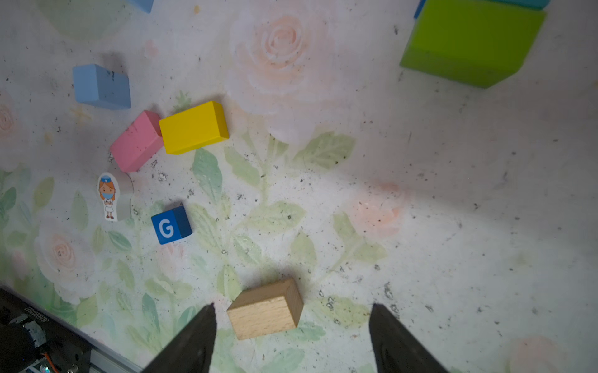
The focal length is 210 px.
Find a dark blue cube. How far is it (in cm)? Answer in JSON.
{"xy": [171, 222], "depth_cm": 20.8}
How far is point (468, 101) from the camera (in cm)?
14.8
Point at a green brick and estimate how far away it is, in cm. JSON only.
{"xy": [472, 38], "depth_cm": 11.8}
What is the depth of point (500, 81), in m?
0.13
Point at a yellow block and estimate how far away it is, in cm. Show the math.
Location: (194, 128)
Edge pixels: (162, 138), (224, 118)
Apparent size = sqrt((224 - 162)^2 + (138 - 118)^2) = 65 px
Real size: about 6.3 cm
Distance = focal length * real size / apparent size = 210 * 6.3 / 65 = 20.4 cm
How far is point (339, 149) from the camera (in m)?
0.17
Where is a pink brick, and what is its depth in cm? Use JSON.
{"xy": [140, 141], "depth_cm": 20.6}
